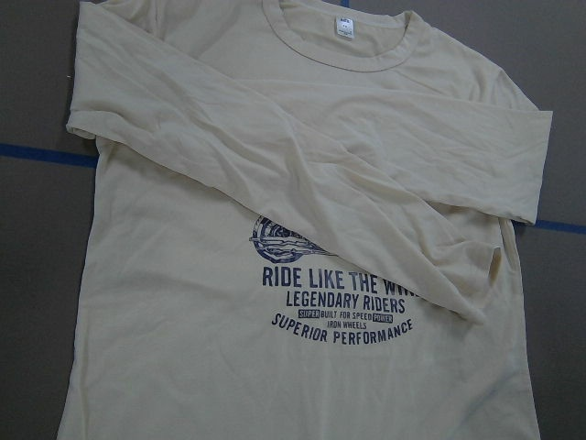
- How far into the scene is the spot at column 481, row 391, counting from the camera? (Unit: millimetres)
- 387 mm
- Out of the spot at column 275, row 414 and the spot at column 194, row 74, which is closer in?
- the spot at column 275, row 414
- How far does the spot at column 32, row 203 lie from the point of view of this shot? (Unit: millimetres)
- 321 mm
- Please tell me the depth of the spot at column 169, row 401 as seen from the camera. (Unit: millimetres)
- 309 mm
- Depth reading at the spot at column 119, row 124? (Unit: millimetres)
- 345 mm
- Please tell me the depth of the spot at column 85, row 161 as seen from the camera. (Unit: millimetres)
- 343 mm
- What's the 3D distance the spot at column 194, row 74 to the spot at column 169, row 401? (Unit: millimetres)
- 279 mm
